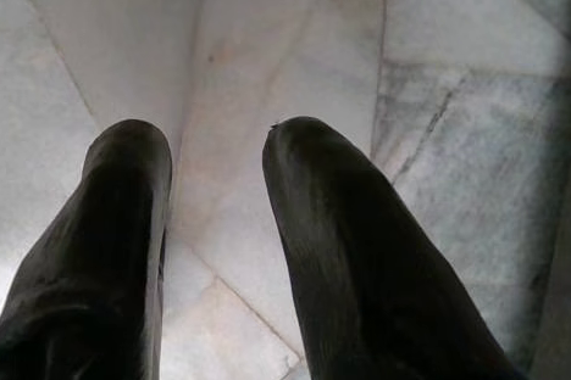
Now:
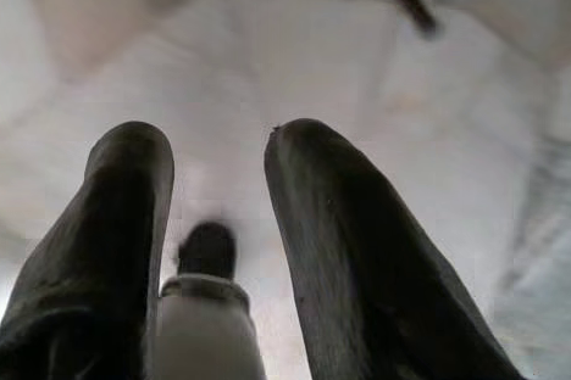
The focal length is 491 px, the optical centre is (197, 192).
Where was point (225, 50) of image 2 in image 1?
[24, 23]
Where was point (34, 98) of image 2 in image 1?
out of view
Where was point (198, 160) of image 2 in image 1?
[17, 144]
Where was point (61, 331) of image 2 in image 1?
on the gripper
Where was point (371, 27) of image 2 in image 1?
out of view
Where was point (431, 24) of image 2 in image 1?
out of view
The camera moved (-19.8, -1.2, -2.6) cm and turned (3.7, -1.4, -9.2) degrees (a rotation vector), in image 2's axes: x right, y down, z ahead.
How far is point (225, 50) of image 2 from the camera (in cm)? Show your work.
In image 1: (24, 23)
Lens distortion: small
Without the rotation = (24, 23) rotated by (-3.7, 1.4, 9.2) degrees = (67, 35)
Disparity in x = 67 − 225 = -158 px
Pixels from centre = 67 − 197 = -130 px
Depth = (focal length × move right − pixels from centre × move ahead) / disparity = (491 × (-19.8) − (-130) × (-2.6)) / (-158) = (-9721.8 − 338) / (-158) = -10059.8 / (-158) = 63.7 cm
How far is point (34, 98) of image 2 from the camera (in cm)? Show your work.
In image 1: out of view, so can't triangulate
Estimated depth ≈ 62.8 cm
